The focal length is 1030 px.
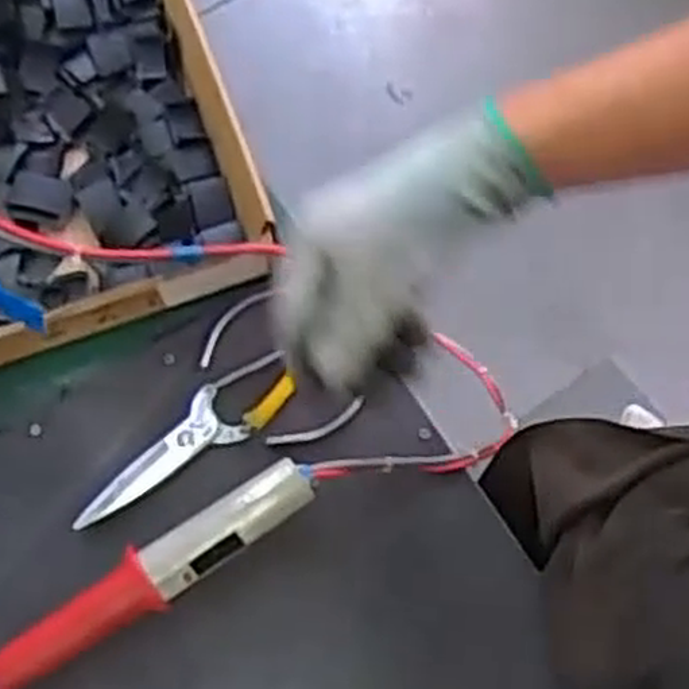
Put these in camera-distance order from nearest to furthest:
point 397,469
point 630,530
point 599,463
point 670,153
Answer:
point 670,153, point 630,530, point 599,463, point 397,469

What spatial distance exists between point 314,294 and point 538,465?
209mm

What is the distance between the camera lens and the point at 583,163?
44.6 centimetres

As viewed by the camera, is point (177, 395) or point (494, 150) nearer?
point (494, 150)

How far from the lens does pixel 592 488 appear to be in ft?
1.830

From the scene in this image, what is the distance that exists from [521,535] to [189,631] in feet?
0.677

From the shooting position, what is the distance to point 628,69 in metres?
0.431

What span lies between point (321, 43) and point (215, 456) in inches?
49.99

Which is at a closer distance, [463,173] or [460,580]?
[463,173]

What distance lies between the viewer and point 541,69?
177.5 cm

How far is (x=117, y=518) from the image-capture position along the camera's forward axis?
632 millimetres

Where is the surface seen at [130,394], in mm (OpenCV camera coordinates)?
(-139, 33, 675)

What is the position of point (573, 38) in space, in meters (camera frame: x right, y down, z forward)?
(0.393, -0.522, 1.803)

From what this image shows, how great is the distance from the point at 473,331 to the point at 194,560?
929mm

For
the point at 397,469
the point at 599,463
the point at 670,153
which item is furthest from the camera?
the point at 397,469

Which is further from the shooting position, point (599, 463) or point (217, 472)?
point (217, 472)

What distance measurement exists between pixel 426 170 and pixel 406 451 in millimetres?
236

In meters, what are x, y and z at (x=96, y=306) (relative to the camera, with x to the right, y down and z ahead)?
(-0.154, -0.023, 0.650)

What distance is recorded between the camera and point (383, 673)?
1.916 feet

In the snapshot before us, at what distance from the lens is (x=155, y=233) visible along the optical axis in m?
0.704

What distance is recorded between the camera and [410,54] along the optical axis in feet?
5.803

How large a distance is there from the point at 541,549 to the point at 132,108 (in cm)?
41.4

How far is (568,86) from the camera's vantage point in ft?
1.421
